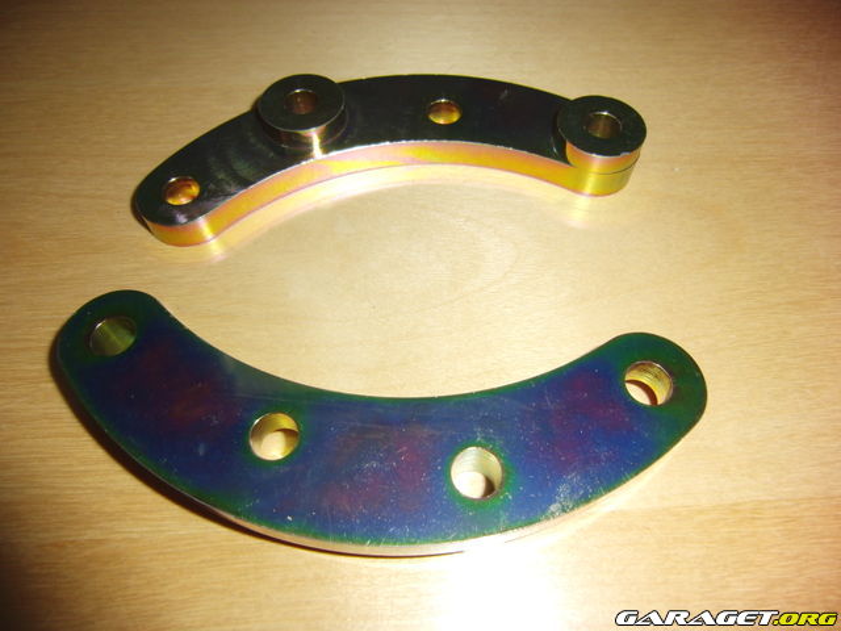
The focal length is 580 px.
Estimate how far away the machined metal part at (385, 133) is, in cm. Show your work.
Edges: (136, 186), (645, 123)
Actual span ≈ 17.1 cm
Span in the image = √((645 − 136)² + (186 − 123)²) = 513 px
Depth = focal length × actual span / span in the image = 580 × 17.1 / 513 = 19.3 cm
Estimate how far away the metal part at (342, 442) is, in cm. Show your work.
Edges: (52, 361), (704, 414)
Actual span ≈ 16.2 cm
Span in the image = √((704 − 52)² + (414 − 361)²) = 654 px
Depth = focal length × actual span / span in the image = 580 × 16.2 / 654 = 14.4 cm
